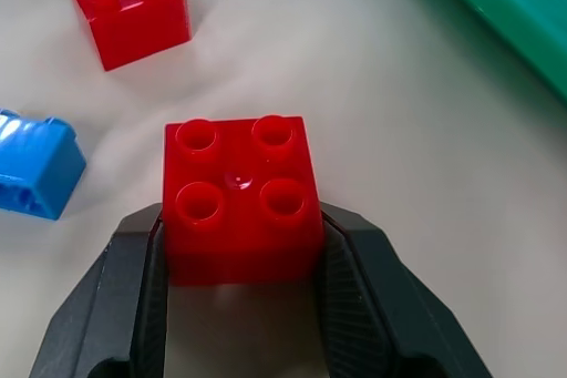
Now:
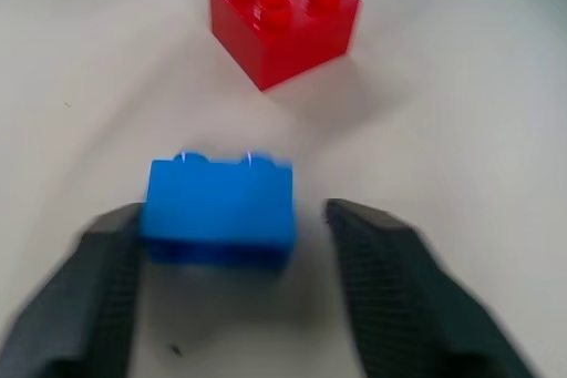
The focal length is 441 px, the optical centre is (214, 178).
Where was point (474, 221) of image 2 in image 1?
hidden
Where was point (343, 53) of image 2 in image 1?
[189, 41]
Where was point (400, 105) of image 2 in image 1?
[224, 84]
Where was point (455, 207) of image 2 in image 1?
hidden
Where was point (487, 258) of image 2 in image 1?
hidden
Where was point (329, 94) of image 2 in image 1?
[164, 74]
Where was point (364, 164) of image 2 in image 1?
hidden
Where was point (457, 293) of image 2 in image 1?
on the gripper
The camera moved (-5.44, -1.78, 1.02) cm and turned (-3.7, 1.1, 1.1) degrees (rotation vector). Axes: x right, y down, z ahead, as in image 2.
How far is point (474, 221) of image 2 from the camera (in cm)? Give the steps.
Same point in image 1: hidden, so can't triangulate
Depth ≈ 10.6 cm
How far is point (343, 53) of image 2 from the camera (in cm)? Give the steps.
Same point in image 1: (189, 41)
Lens distortion: small
Corrected for the turn = (189, 41) rotated by (3.7, -1.1, -1.1) degrees = (177, 9)
Parallax in x = 177 - 343 = -166 px
Pixels from centre = 177 - 214 = -37 px
Depth = (focal length × move right - pixels from centre × move ahead) / parallax = (441 × (-5.44) - (-37) × 1.02) / (-166) = (-2399.04 - (-37.74)) / (-166) = -2361.3 / (-166) = 14.2 cm
